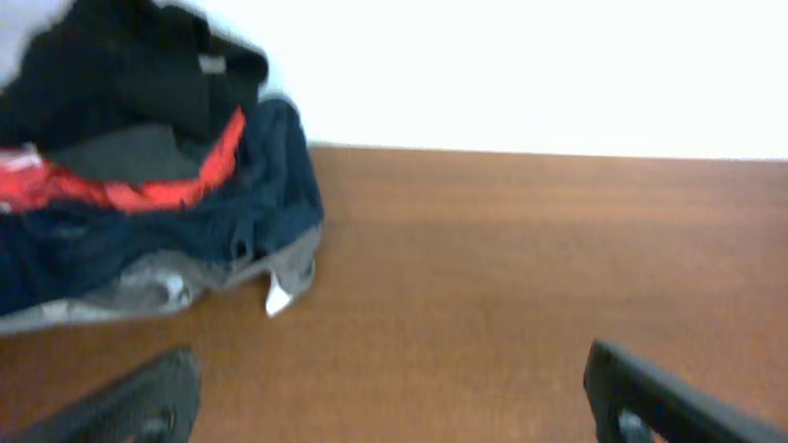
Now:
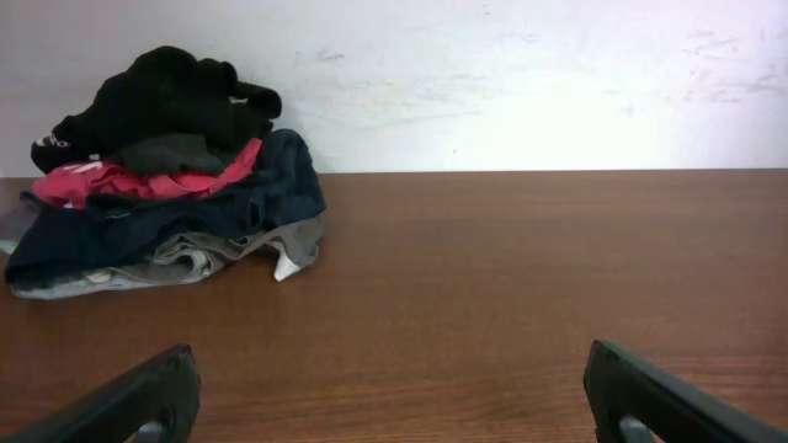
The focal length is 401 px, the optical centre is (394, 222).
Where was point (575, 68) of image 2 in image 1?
[623, 39]
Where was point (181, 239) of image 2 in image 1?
[151, 261]
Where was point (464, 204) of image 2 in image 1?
[478, 200]
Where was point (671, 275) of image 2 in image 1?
[701, 313]
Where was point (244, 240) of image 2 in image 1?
[228, 267]
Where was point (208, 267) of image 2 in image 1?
[187, 294]
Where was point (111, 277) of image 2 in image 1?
[69, 309]
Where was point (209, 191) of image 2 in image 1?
[183, 202]
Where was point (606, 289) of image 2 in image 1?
[633, 332]
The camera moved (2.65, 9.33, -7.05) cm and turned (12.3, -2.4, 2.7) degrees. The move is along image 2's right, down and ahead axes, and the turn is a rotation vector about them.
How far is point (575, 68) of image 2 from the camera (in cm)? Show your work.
Same point in image 1: (623, 39)
Lens distortion: small
With the camera's turn undone = (623, 39) rotated by (-12.3, 2.4, -2.7) degrees = (621, 122)
Parallax in y = 122 - 68 = 54 px
Pixels from centre = 122 - 222 = -100 px
Depth = (focal length * move down - pixels from centre * move ahead) / parallax = (401 * 9.33 - (-100) * (-7.05)) / 54 = (3741.33 - 705) / 54 = 3036.33 / 54 = 56.2 cm
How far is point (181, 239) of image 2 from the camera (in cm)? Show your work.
Same point in image 1: (151, 261)
Lens distortion: small
With the camera's turn undone = (151, 261) rotated by (-12.3, 2.4, -2.7) degrees = (167, 361)
Parallax in y = 361 - 239 = 122 px
Pixels from centre = 361 - 222 = 139 px
Depth = (focal length * move down - pixels from centre * move ahead) / parallax = (401 * 9.33 - 139 * (-7.05)) / 122 = (3741.33 - (-979.95)) / 122 = 4721.28 / 122 = 38.7 cm
